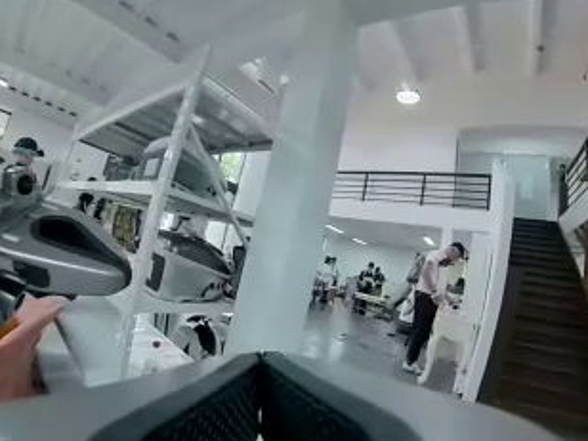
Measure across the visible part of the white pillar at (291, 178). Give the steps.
Real size ~ 29.8 cm
Edges: (266, 173), (331, 187)
Apparent size = sqrt((331 - 266)**2 + (187 - 173)**2) = 66 px
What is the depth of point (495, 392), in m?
1.959
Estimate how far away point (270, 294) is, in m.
1.117
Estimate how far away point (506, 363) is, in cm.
218.7
